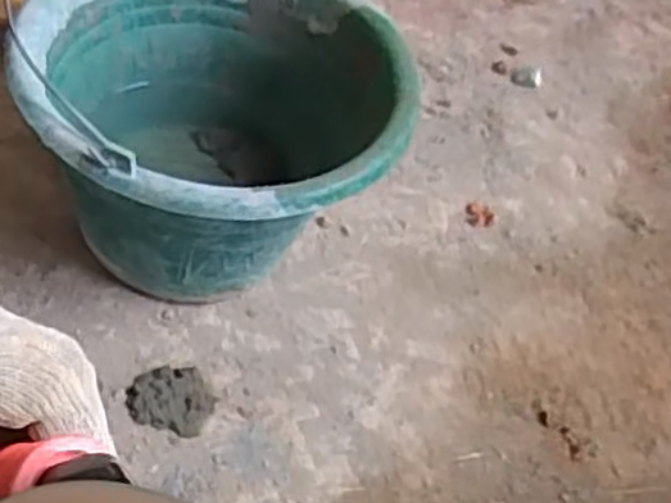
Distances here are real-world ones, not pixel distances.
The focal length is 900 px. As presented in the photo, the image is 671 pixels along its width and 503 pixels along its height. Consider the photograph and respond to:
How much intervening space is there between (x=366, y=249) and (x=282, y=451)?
0.20 metres

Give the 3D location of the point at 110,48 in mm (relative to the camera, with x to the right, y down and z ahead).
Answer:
(-169, -154, 671)

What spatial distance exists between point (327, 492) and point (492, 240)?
276 mm

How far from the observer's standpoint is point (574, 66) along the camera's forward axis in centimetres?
95.6

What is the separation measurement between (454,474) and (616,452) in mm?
120

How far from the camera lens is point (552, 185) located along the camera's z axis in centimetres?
85.3

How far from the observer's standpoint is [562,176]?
2.836 ft

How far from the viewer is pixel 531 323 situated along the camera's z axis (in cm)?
76.1

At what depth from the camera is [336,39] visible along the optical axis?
67.3 centimetres

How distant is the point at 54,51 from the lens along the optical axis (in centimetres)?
61.2

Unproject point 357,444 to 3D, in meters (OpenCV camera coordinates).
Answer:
(0.012, 0.136, 0.649)

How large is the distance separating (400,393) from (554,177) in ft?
0.90

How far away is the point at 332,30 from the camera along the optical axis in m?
0.67

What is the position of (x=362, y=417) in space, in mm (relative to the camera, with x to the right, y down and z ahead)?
(15, 119, 664)

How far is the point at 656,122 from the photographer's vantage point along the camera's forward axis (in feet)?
3.09

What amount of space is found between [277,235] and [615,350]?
0.30 metres

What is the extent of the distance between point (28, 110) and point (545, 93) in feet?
1.76

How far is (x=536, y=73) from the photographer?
0.93 meters
